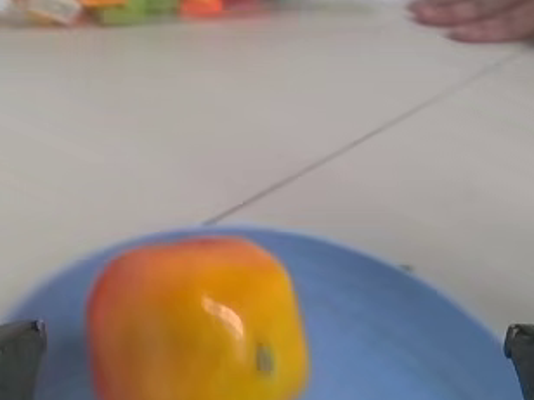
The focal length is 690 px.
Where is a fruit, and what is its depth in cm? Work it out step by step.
Location: (196, 343)
Opposite edges: (90, 368), (304, 333)
Size in pixels = sqrt((304 - 90)**2 + (368 - 333)**2) = 217 px
Actual size ~ 6.2 cm
Depth = focal length * actual size / size in pixels = 690 * 6.2 / 217 = 19.7 cm
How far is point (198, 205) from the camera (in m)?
0.334
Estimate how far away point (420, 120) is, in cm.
44.0
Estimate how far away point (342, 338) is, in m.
0.265
